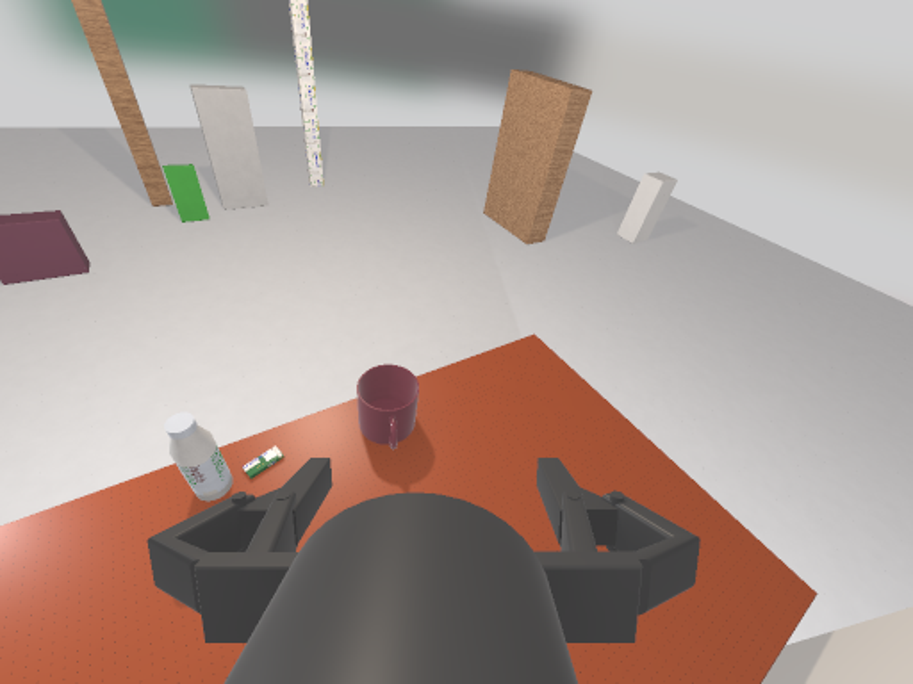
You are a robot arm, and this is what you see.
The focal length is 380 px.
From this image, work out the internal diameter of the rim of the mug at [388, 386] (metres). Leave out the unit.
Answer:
0.09
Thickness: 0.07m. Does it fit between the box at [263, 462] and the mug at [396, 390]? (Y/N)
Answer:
Y
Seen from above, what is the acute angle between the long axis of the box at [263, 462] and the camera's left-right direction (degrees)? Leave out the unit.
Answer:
49
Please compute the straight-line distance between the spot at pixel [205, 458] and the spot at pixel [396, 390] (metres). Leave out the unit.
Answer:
0.30
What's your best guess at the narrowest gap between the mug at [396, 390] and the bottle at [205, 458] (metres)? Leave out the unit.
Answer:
0.20
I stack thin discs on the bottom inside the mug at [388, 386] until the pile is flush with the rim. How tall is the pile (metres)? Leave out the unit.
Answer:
0.09
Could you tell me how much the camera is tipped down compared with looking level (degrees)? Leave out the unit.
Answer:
41
